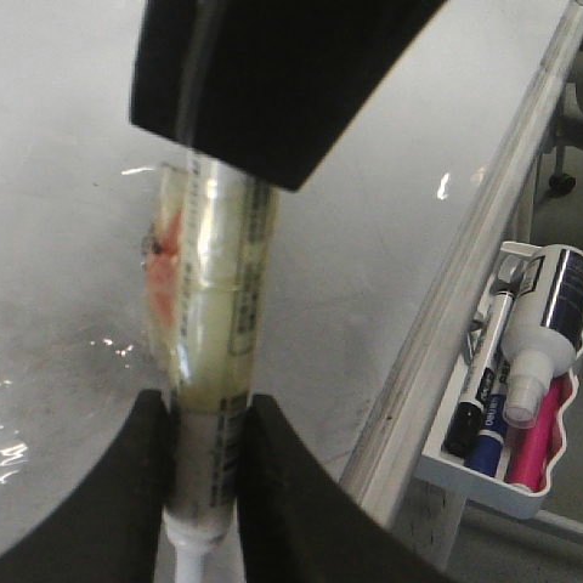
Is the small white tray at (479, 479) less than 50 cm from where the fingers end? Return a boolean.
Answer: true
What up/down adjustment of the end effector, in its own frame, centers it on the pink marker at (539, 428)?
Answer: 14.5 cm down
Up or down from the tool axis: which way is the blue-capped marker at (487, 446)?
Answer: down
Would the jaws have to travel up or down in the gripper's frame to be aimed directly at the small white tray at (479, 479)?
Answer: down
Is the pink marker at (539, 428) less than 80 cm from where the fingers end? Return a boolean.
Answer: true
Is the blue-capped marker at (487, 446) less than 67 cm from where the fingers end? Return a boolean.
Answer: true
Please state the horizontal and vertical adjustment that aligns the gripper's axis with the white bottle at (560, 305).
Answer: 23.1 cm right and 8.8 cm down
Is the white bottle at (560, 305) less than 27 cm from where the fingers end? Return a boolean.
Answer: false
